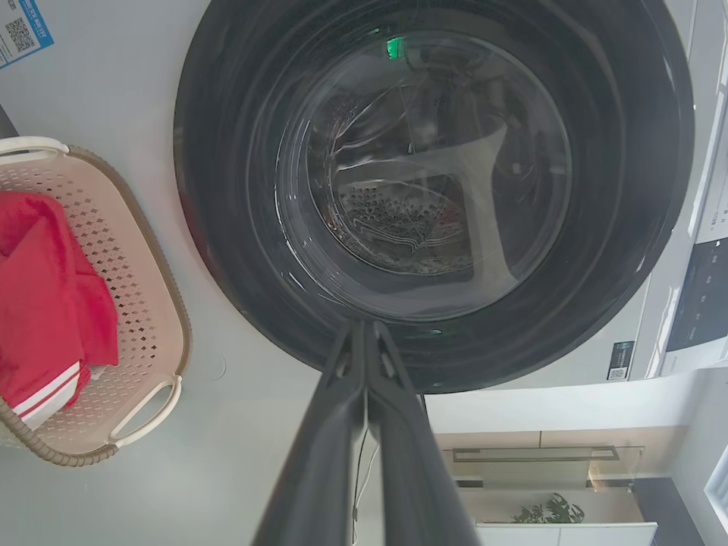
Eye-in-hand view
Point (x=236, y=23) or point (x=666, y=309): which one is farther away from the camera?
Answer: point (x=666, y=309)
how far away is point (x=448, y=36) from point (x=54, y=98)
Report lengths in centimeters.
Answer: 36.0cm
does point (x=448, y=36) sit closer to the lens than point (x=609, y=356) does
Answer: yes
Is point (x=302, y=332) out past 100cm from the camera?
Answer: no
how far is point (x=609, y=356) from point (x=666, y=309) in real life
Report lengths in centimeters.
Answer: 8.5cm
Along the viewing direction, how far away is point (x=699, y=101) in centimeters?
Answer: 32.7cm
